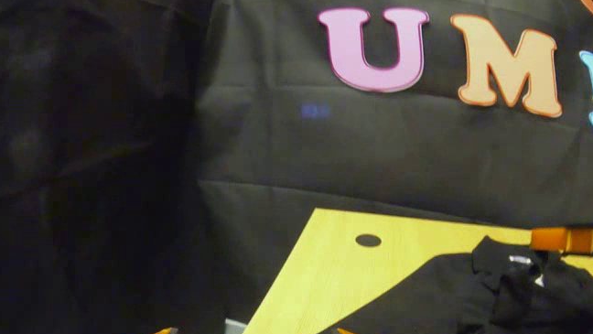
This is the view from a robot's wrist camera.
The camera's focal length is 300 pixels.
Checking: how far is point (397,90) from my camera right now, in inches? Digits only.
28.8

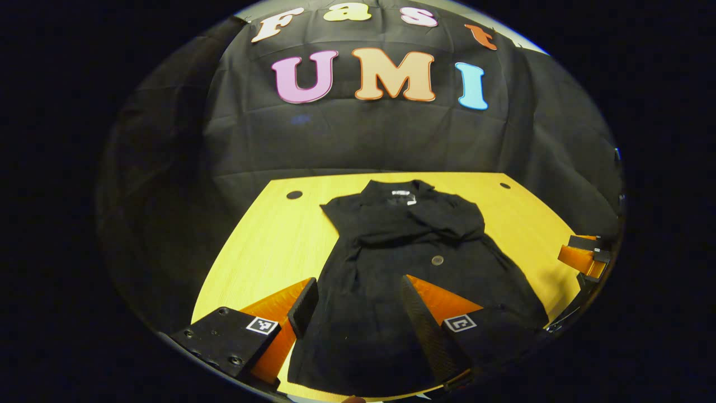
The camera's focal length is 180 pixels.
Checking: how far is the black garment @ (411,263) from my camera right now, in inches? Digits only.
10.9

